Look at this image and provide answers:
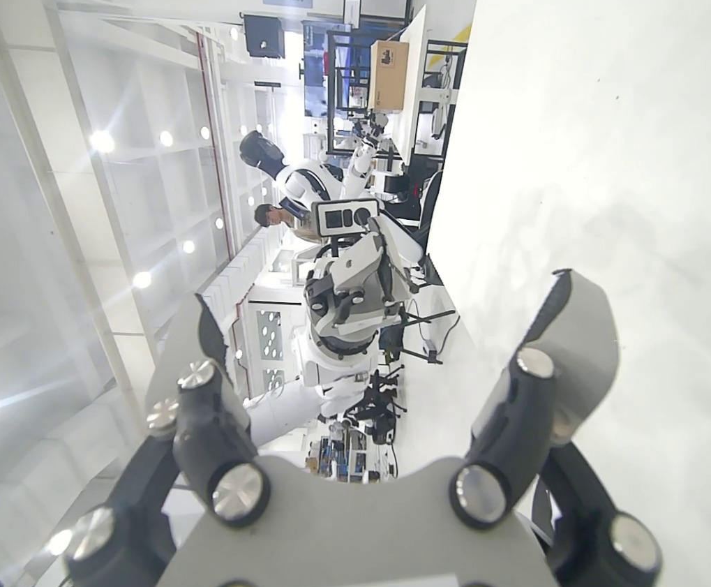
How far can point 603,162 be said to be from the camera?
0.653ft

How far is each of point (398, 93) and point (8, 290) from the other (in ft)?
11.95

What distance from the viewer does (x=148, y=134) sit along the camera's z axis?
402.5 centimetres

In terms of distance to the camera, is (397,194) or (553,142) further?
(397,194)

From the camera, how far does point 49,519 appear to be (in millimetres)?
3260

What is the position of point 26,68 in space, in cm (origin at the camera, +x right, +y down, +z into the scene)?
(-284.4, -197.5, 275.7)

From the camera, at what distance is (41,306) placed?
10.411 ft

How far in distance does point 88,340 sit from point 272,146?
348.2cm

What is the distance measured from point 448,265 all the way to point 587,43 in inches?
13.02

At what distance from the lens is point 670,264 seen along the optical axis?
155 millimetres

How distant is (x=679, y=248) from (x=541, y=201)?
0.431ft

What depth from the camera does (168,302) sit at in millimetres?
4768

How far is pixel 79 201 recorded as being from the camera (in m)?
3.30

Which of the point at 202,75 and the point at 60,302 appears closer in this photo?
the point at 60,302

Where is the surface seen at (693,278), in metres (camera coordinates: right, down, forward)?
(0.167, -0.008, 0.144)

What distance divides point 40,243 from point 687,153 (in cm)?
434.8

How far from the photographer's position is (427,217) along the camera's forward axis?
6.470 ft

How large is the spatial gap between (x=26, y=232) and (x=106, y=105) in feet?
5.38

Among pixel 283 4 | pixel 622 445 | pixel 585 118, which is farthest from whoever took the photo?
pixel 283 4

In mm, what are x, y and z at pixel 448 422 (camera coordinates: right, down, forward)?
(796, 1033, 2557)

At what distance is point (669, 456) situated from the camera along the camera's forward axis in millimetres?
154

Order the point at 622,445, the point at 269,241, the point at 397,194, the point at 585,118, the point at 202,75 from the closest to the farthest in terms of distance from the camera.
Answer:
the point at 622,445 → the point at 585,118 → the point at 397,194 → the point at 202,75 → the point at 269,241
